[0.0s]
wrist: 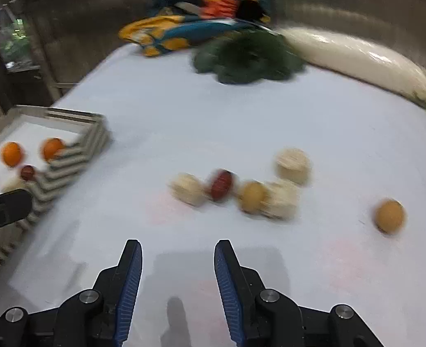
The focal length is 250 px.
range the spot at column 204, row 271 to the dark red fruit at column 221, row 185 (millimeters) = 69
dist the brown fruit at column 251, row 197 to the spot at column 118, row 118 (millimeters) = 219
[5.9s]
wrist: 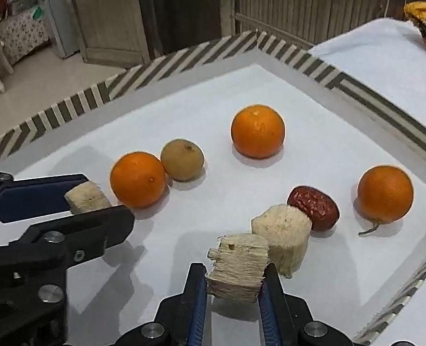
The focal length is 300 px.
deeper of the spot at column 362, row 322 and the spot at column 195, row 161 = spot at column 195, row 161
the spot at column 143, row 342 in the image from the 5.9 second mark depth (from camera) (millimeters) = 69
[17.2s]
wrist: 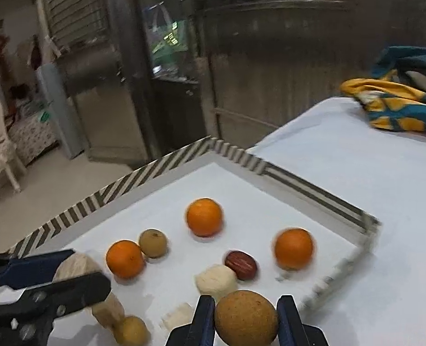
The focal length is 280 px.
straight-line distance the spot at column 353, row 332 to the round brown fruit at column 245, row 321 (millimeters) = 107
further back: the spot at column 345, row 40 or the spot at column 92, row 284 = spot at column 345, row 40
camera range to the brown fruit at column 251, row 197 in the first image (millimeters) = 186
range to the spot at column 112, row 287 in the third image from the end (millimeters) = 79
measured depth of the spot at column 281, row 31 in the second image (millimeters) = 865
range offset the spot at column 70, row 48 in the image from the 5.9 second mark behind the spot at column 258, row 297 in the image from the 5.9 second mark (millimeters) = 2244
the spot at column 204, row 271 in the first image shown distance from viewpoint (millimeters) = 167
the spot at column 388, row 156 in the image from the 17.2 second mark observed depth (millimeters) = 320
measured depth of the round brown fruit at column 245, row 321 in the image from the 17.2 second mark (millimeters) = 95
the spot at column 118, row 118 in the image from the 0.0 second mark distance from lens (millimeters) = 313
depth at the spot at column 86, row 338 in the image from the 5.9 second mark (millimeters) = 118
